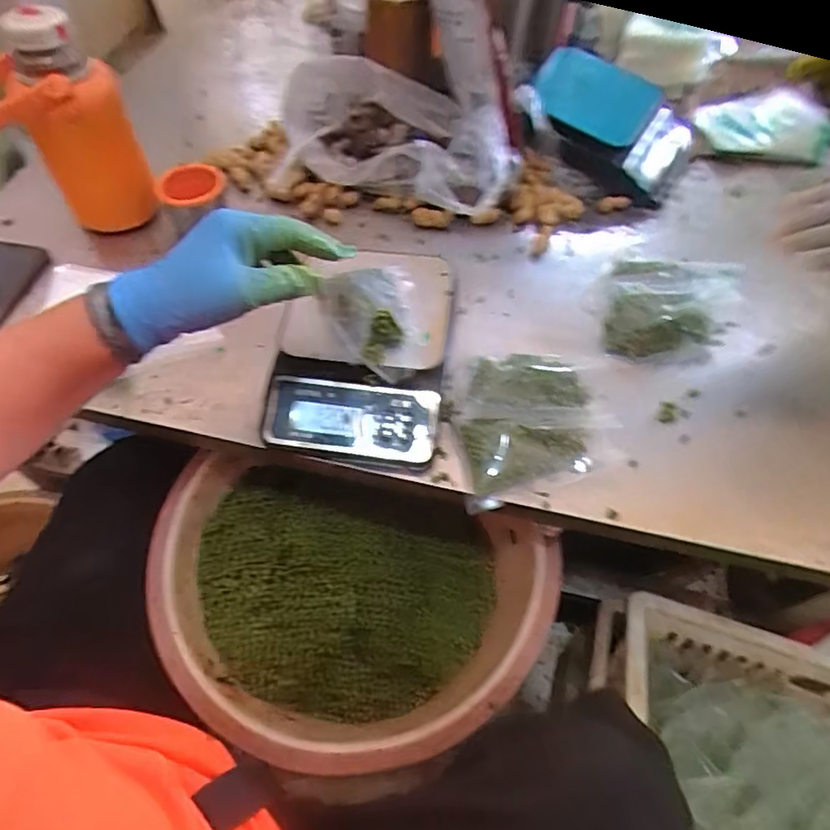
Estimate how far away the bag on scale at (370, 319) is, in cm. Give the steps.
Edge pixels: (386, 267), (387, 382)
Physical size ~ 9.8 cm
Size in pixels = sqrt((387 - 386)**2 + (382 - 267)**2) = 115 px
Focal length ~ 570 px
Distance from the camera = focal length * physical size / size in pixels = 570 * 9.8 / 115 = 48.6 cm
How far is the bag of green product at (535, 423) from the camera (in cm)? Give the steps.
Edge pixels: (449, 424), (620, 425)
Physical size ~ 14.5 cm
Size in pixels = sqrt((620 - 449)**2 + (425 - 424)**2) = 171 px
Distance from the camera = focal length * physical size / size in pixels = 570 * 14.5 / 171 = 48.3 cm
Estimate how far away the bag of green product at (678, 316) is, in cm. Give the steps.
Edge pixels: (601, 323), (730, 323)
Physical size ~ 12.9 cm
Size in pixels = 730 - 601 = 129 px
Distance from the camera = focal length * physical size / size in pixels = 570 * 12.9 / 129 = 57.0 cm
